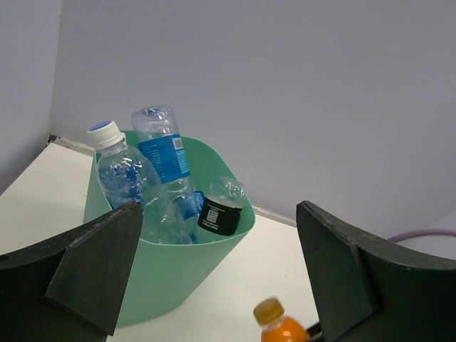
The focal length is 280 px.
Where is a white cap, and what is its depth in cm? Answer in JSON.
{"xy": [105, 135], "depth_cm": 27.9}
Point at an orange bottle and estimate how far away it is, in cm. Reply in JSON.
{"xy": [281, 328], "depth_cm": 36.5}
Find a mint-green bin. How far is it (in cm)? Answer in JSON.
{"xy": [167, 272], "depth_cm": 34.0}
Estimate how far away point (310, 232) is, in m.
0.127
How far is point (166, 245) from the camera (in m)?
0.290
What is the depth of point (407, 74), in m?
0.614
